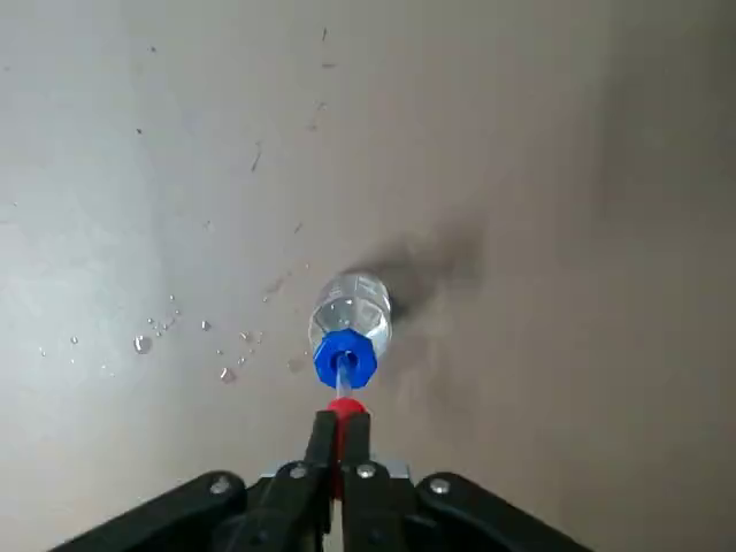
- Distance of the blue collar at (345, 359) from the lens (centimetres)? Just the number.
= 25.1
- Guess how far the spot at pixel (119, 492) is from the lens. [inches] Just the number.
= 16.0
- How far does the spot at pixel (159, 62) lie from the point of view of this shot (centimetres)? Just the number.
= 30.5
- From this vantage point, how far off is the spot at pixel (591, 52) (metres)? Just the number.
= 0.304
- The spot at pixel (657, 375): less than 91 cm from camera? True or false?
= true
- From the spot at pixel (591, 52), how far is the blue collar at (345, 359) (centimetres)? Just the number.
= 26.6
